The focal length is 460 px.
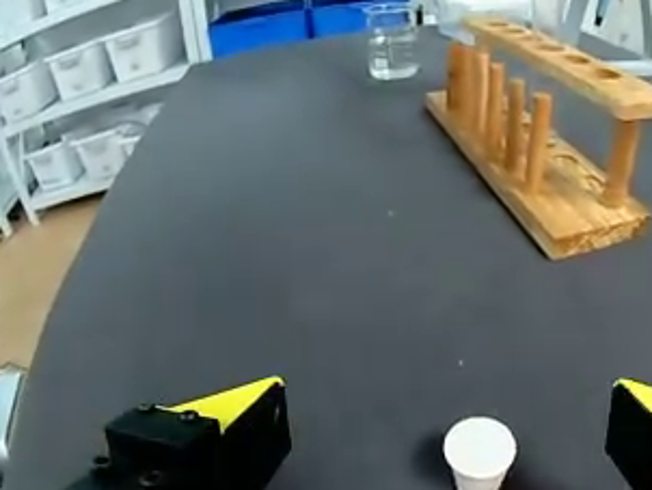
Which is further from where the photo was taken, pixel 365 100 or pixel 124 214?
pixel 365 100

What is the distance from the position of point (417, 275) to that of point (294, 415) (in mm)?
96

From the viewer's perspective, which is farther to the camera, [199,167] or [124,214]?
[199,167]

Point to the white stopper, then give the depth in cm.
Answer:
(482,456), 11.9 cm

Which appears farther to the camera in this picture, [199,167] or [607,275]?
[199,167]

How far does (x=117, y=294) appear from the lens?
0.261 meters

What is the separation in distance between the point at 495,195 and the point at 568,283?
0.296 ft

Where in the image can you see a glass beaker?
(389, 44)

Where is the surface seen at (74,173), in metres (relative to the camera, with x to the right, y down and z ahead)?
(-1.351, -0.339, 2.116)

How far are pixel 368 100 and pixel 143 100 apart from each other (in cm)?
205.3

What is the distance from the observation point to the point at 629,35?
2.258m

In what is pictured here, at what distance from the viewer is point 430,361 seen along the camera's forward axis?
0.600 ft

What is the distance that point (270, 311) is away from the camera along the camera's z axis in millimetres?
227

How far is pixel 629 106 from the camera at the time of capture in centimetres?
16.4

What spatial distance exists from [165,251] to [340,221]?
118mm

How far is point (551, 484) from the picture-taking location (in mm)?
127

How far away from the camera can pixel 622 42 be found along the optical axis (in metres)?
2.291

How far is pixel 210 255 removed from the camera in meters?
0.275

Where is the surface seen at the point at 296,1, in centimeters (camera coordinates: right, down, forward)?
(-21.5, -123.3, 211.7)
